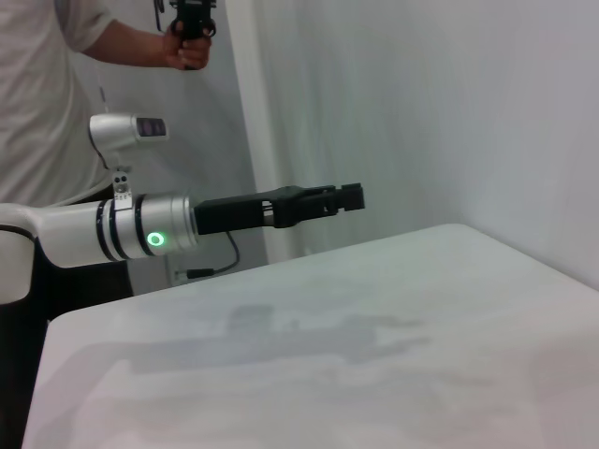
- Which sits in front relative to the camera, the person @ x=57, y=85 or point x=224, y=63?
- the person @ x=57, y=85
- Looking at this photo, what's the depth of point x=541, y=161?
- 680 millimetres
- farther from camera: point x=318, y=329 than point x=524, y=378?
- yep
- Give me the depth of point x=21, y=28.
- 984 millimetres
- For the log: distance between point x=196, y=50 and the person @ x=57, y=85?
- 272 millimetres
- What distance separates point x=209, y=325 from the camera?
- 652 millimetres
